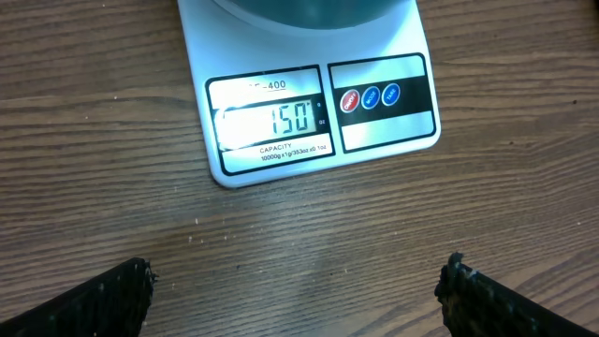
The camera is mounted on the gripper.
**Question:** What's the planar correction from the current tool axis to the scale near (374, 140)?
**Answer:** 4.7 centimetres to the right; 0.3 centimetres up

